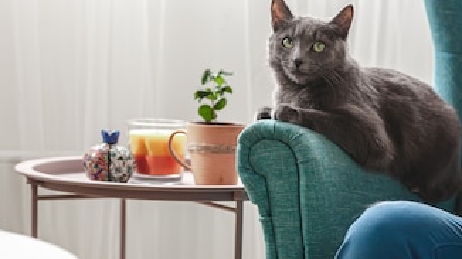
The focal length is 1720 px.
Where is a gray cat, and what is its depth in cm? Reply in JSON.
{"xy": [362, 105], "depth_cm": 221.2}
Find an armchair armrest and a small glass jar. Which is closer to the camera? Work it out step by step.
Armchair armrest: pixel (305, 196), depth ≈ 207.1 cm
Small glass jar: pixel (156, 149), depth ≈ 231.9 cm
Compare the depths: 207.1 < 231.9
Answer: armchair armrest
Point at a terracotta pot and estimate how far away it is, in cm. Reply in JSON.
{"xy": [210, 152], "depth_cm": 227.6}
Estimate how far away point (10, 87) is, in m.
2.72
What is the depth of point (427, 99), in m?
2.31
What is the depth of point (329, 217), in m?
2.08
